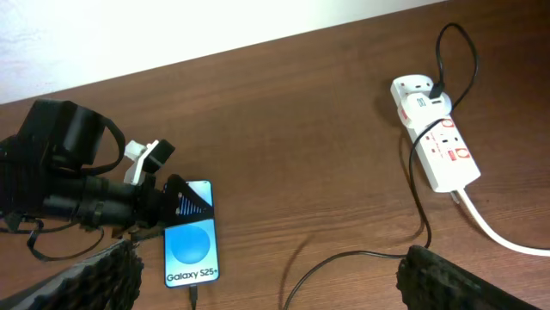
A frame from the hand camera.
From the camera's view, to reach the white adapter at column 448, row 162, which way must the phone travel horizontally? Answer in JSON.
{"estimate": "right"}
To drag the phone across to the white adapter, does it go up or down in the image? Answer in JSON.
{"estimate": "up"}
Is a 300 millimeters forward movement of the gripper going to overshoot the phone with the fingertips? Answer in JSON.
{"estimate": true}
